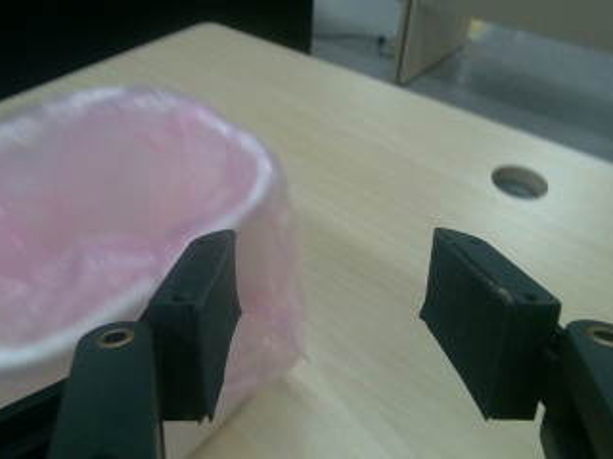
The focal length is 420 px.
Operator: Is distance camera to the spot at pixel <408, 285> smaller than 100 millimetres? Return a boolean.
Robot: false
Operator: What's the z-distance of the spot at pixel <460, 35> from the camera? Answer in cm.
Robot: 196.2 centimetres
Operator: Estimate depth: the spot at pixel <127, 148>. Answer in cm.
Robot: 20.0 centimetres
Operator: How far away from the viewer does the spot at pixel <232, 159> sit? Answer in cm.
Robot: 17.2 centimetres
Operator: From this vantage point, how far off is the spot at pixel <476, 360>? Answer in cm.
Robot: 8.0 centimetres
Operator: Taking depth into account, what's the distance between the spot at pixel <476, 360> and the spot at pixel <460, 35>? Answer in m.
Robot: 2.211 metres
